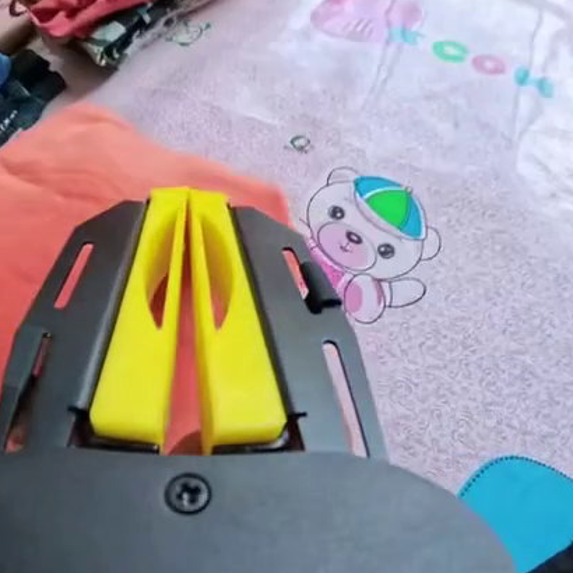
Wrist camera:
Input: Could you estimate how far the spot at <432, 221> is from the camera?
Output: 351 millimetres.
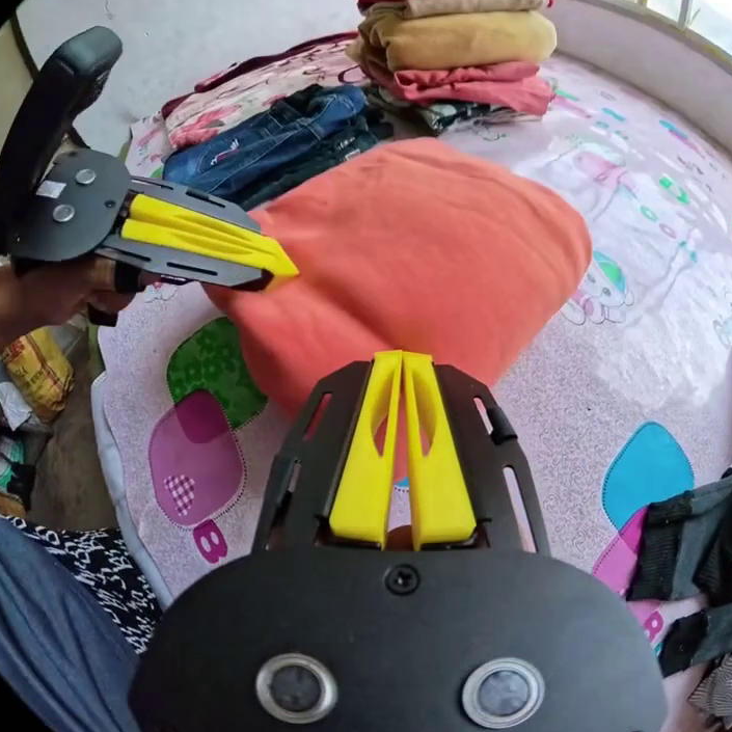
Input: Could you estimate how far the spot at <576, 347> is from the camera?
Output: 299 millimetres.
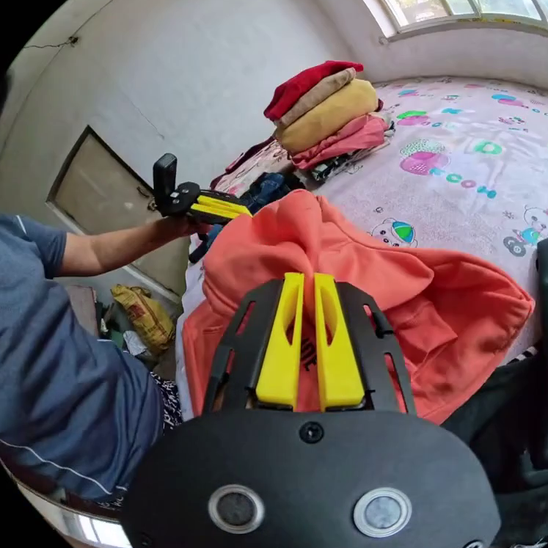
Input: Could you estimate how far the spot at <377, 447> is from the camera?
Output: 37 millimetres.
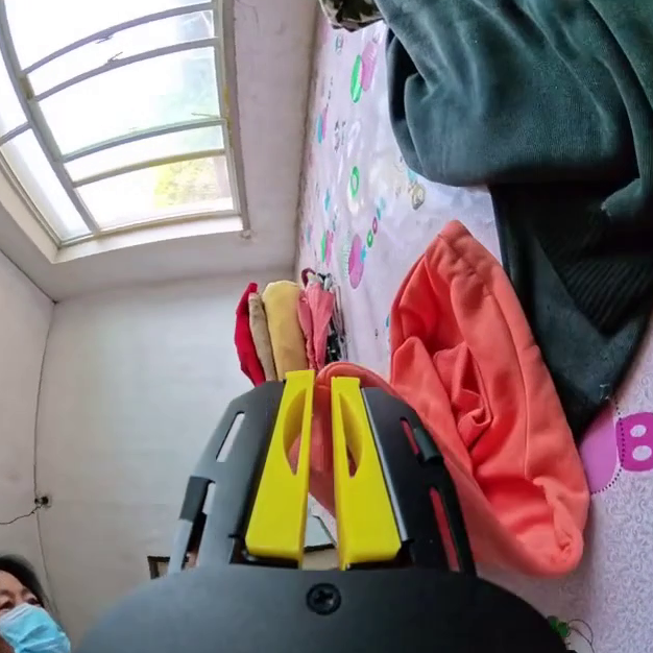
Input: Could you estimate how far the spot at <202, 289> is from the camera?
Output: 3044 millimetres.
